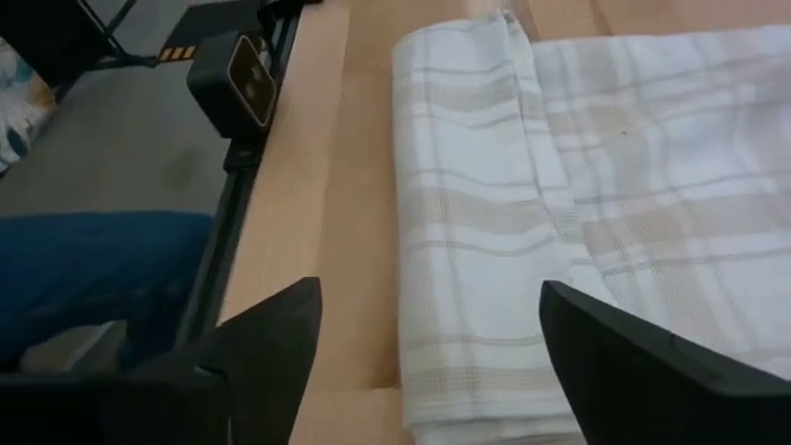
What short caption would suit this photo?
Gripper above a folded cloth
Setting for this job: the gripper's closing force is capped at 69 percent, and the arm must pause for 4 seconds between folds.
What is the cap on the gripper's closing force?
69 percent
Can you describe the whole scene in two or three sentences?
A white and beige cloth lies partly folded on a light wooden table, with two dark gripper fingers reaching in from the bottom of the view. Along the table's left edge runs a dark rail with a black, boxy device on it. Beyond it are a grey floor and some dark blue fabric.
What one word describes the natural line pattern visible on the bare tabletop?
Woodgrain
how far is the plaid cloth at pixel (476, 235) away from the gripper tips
approximately 7.2 cm
